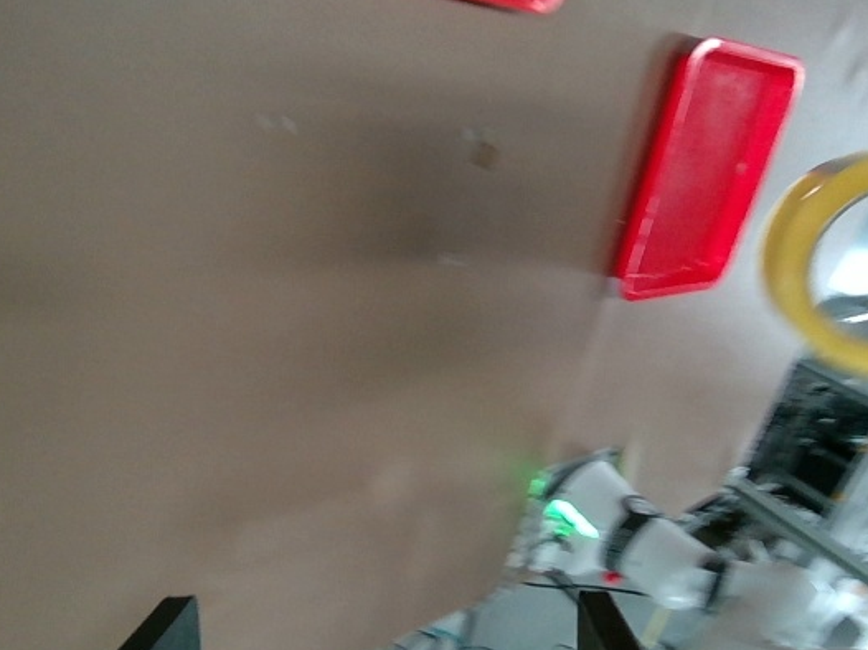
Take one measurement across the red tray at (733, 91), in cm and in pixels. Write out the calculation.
Actual size ≈ 34.5 cm
Edges: (660, 296), (749, 46)
Size in pixels = √((749 - 660)² + (296 - 46)²) = 265 px
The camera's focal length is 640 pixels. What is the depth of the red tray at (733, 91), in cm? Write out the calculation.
Distance from the camera = focal length · actual size / size in pixels = 640 · 34.5 / 265 = 83.3 cm
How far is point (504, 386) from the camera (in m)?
0.870
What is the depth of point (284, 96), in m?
0.510
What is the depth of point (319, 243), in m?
0.592
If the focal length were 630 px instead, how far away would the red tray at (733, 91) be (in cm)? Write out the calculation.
Distance from the camera = focal length · actual size / size in pixels = 630 · 34.5 / 265 = 82.0 cm
